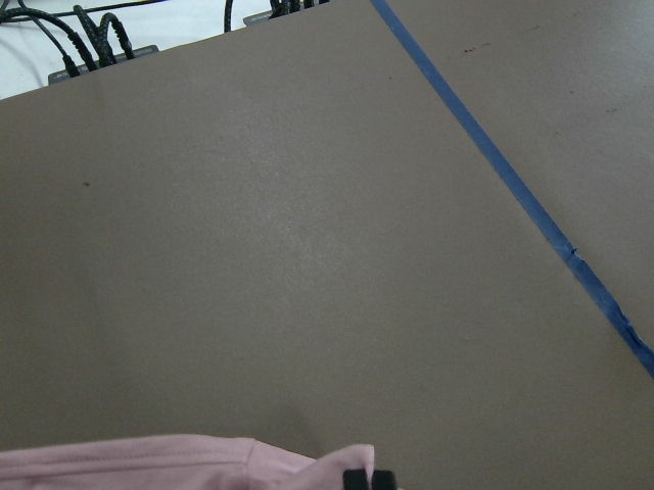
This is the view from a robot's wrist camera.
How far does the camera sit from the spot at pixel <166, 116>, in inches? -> 11.0 inches
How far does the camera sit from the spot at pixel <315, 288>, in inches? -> 9.3 inches
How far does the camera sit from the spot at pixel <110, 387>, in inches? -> 8.2 inches
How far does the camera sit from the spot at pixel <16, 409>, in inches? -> 7.9 inches
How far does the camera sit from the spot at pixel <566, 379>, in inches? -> 8.7 inches
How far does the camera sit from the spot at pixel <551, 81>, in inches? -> 12.2 inches
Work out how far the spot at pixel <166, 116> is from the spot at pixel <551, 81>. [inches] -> 9.7 inches
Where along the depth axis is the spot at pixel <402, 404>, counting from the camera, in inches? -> 8.4 inches
